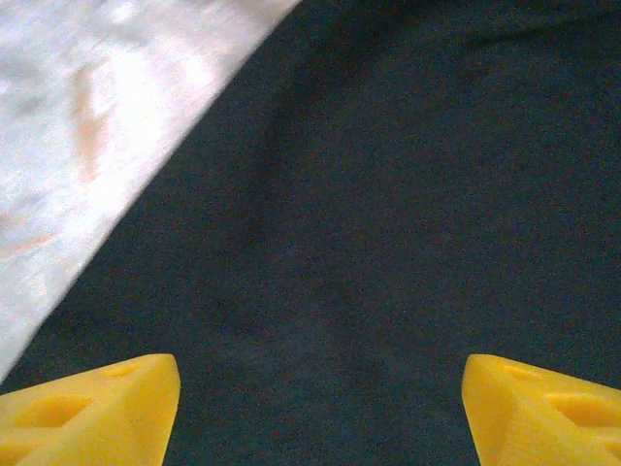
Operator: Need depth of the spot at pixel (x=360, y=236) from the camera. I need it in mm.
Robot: 173
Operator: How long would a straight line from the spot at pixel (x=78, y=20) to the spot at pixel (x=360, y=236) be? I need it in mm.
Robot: 144
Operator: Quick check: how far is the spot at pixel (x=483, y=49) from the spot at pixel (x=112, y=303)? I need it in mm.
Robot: 203
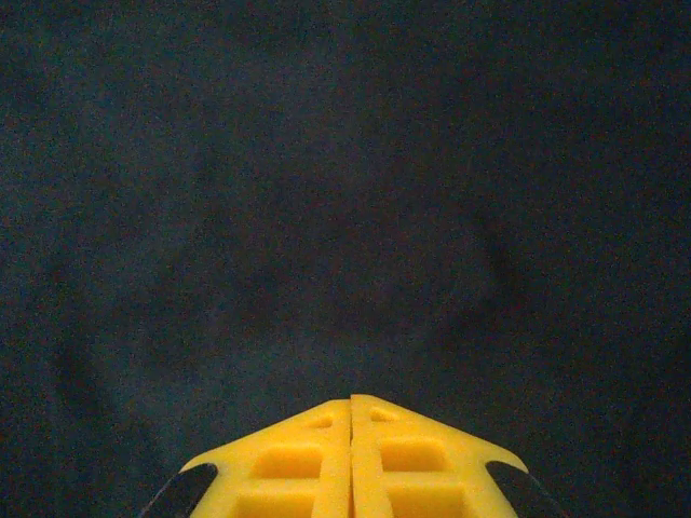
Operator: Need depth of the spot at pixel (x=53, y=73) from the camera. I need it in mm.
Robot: 202
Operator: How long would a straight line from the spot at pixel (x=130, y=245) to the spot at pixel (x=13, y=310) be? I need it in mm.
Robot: 70
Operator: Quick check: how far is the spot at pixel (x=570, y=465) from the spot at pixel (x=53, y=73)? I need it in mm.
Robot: 271
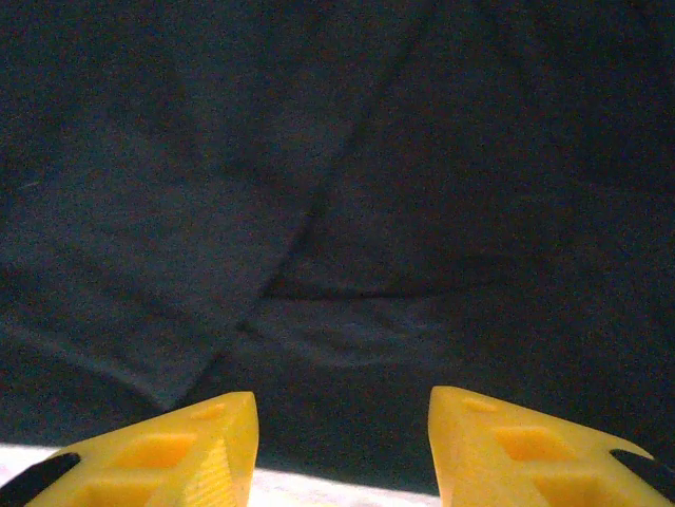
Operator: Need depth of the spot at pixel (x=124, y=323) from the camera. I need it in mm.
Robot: 143
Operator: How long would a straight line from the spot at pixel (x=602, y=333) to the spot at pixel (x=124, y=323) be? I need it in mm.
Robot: 155
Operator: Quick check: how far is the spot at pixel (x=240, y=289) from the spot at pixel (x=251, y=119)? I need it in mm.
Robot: 55
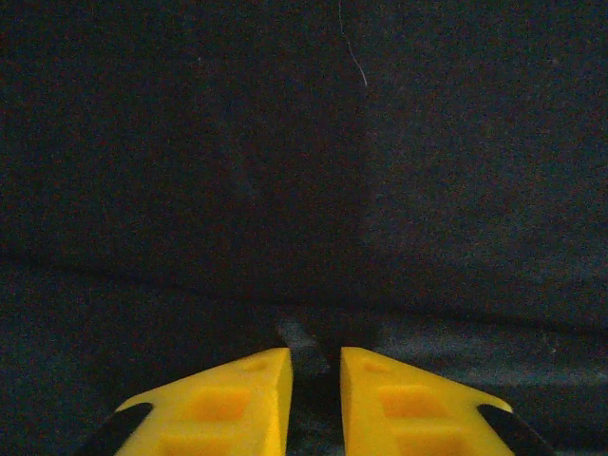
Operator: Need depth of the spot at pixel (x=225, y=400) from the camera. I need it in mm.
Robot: 71
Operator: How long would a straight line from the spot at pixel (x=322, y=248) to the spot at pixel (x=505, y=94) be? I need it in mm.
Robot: 59
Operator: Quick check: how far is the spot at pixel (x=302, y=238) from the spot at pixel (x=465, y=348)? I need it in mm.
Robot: 53
